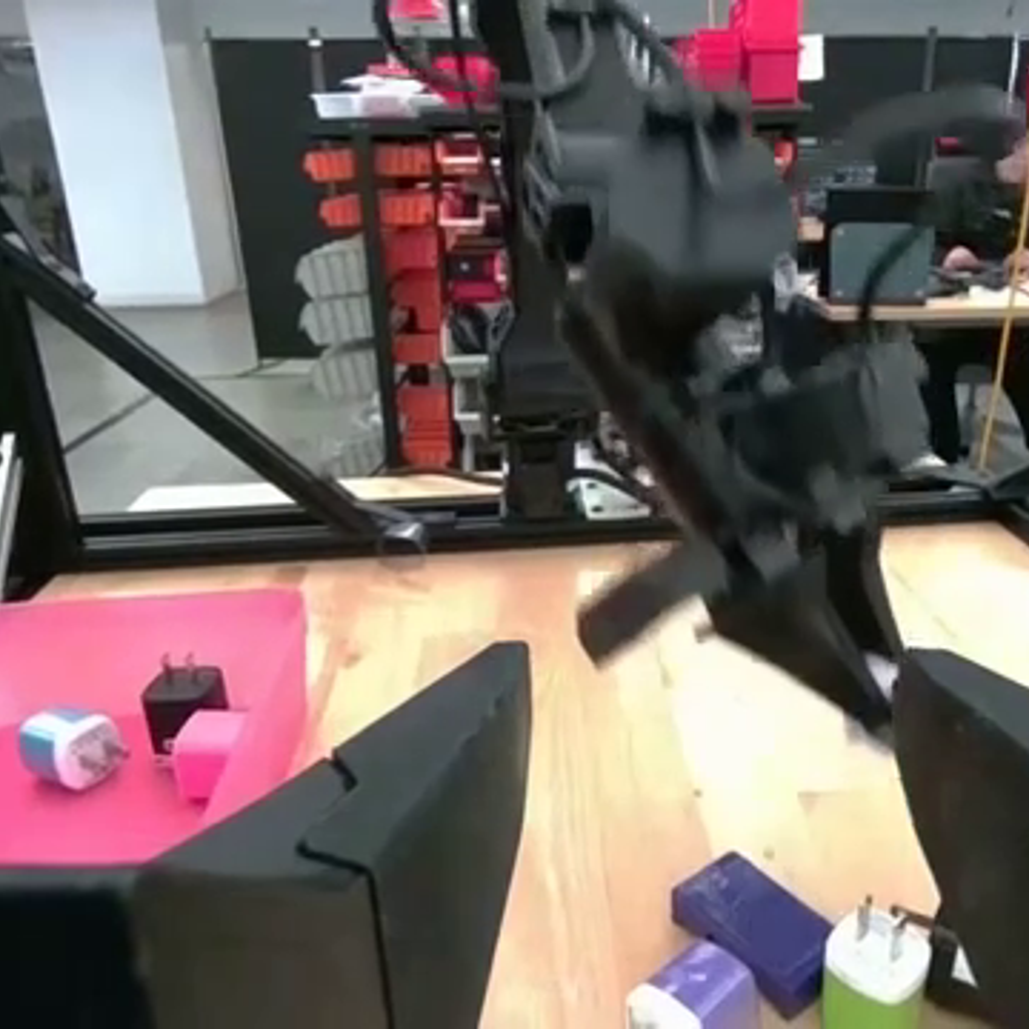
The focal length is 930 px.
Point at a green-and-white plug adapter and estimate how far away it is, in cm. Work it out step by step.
Pixel: (878, 953)
Endpoints: (824, 962), (924, 971)
Apparent size = √((924 − 824)² + (971 − 962)²) = 100 px
True size ≈ 3.1 cm
Depth = focal length × true size ÷ apparent size = 930 × 3.1 ÷ 100 = 28.8 cm
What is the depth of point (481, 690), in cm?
9.0
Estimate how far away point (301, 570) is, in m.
0.67
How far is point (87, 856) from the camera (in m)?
0.40
